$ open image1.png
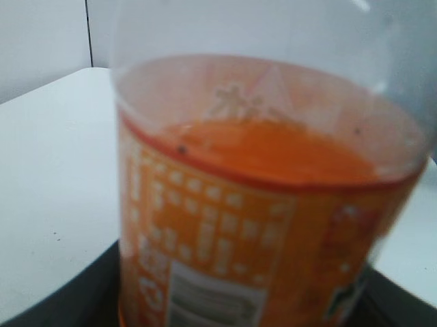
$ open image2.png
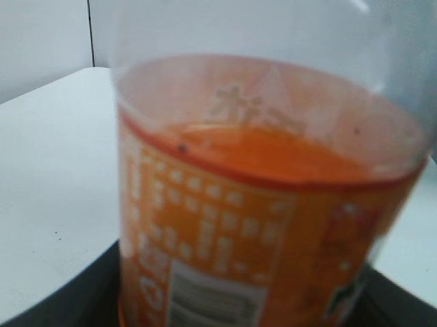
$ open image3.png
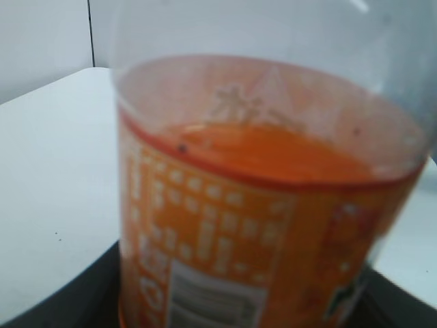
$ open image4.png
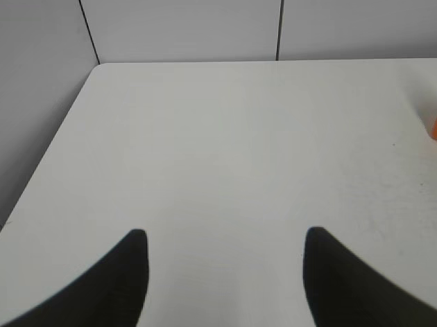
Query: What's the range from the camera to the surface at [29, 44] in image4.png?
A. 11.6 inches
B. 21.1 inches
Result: B. 21.1 inches
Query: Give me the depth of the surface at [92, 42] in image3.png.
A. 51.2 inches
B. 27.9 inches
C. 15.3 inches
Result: B. 27.9 inches
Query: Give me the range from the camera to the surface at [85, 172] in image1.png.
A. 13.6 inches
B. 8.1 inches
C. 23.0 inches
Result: A. 13.6 inches
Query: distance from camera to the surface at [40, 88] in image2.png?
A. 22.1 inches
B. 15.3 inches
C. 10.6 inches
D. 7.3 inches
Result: A. 22.1 inches
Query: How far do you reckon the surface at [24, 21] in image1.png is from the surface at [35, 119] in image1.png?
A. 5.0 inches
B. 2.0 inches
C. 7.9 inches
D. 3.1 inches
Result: C. 7.9 inches
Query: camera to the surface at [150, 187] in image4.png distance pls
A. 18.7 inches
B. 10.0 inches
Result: A. 18.7 inches
